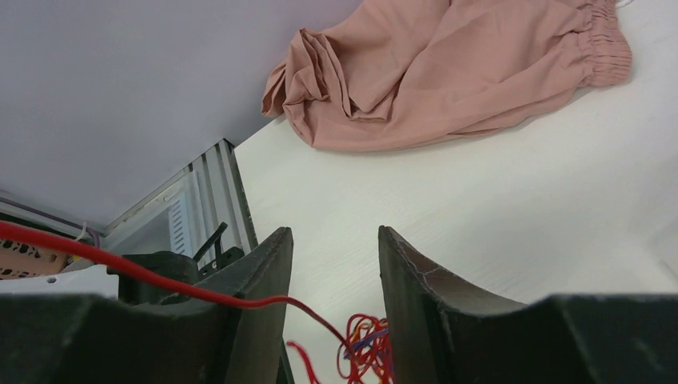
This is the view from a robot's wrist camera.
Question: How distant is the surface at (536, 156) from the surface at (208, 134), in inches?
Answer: 18.5

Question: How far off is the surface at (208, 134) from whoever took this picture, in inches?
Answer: 22.2

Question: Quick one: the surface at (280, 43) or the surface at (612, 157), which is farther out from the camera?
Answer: surface at (280, 43)

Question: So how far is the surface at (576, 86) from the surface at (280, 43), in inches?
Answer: 14.7

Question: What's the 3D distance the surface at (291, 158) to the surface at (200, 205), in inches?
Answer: 6.5

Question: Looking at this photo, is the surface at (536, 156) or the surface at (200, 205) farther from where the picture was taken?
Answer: surface at (200, 205)

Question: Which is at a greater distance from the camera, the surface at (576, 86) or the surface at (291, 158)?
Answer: surface at (291, 158)

